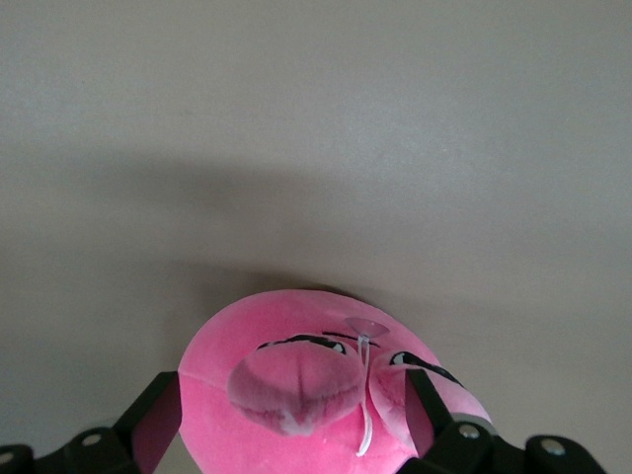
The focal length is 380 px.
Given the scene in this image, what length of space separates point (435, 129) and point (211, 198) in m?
0.178

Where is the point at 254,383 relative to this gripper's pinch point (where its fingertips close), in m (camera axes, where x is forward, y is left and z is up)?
(0.005, 0.018, -0.005)

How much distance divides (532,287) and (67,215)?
375 millimetres

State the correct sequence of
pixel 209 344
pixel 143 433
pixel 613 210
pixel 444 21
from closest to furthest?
1. pixel 143 433
2. pixel 209 344
3. pixel 444 21
4. pixel 613 210

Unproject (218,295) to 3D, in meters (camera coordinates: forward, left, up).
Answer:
(0.309, 0.081, -0.046)

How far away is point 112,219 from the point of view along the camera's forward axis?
0.974ft

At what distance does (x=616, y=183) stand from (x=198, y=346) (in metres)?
0.327

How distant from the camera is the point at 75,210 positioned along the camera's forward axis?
0.295 metres

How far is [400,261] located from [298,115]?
5.40 inches

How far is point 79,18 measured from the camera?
0.883ft

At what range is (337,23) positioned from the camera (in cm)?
27.1

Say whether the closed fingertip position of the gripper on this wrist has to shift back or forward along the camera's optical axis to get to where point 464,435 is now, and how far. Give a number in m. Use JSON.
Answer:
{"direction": "back", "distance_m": 0.062}

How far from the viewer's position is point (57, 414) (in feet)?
1.078

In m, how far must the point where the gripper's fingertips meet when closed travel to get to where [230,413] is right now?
0.054

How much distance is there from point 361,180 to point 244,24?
140mm

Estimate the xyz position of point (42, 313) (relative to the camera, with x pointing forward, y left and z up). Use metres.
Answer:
(0.311, 0.227, -0.062)

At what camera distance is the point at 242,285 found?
30.8 cm

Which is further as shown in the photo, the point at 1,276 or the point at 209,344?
the point at 1,276

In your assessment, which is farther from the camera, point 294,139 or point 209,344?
point 294,139

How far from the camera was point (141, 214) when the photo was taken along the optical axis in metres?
0.296

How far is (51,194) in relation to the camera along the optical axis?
0.293m

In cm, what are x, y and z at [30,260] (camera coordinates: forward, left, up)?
(30.3, 23.1, -1.7)

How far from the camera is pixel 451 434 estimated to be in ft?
0.340

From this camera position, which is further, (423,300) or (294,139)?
(423,300)

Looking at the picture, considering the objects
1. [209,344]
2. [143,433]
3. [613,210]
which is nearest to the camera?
[143,433]

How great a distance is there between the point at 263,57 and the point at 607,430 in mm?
424

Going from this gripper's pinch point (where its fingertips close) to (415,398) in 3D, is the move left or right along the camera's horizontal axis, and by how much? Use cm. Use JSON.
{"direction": "right", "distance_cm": 4.5}
